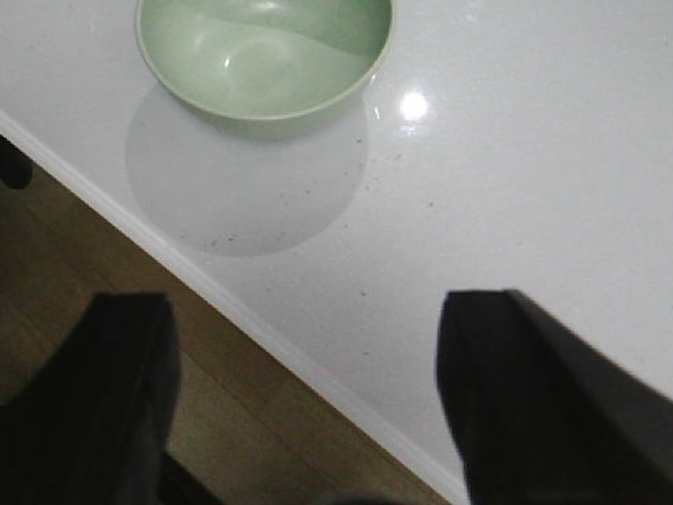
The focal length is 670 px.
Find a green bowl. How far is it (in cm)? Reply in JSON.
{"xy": [264, 18], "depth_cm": 40.3}
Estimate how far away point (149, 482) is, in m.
0.091
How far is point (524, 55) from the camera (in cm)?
40.1
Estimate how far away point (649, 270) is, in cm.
33.8
